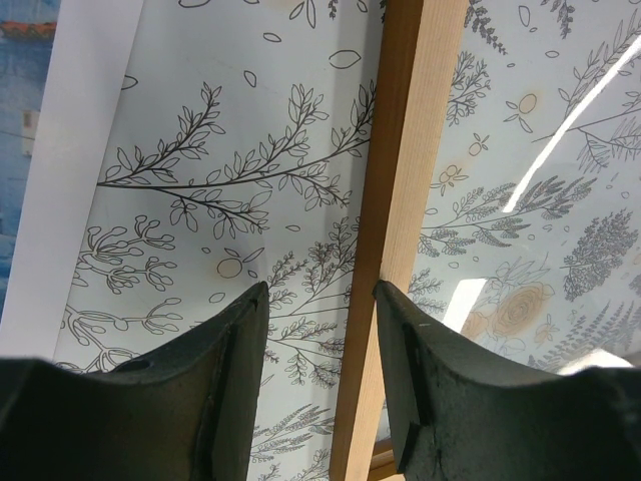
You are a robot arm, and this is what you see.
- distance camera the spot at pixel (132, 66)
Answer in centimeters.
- Approximately 10 centimeters.
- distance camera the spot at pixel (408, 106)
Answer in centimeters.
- Approximately 12 centimeters.
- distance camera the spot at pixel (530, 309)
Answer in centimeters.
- Approximately 24 centimeters.
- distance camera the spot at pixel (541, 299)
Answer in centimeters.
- Approximately 24 centimeters.
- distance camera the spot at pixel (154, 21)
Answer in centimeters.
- Approximately 10 centimeters.
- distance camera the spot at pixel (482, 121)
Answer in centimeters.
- Approximately 15 centimeters.
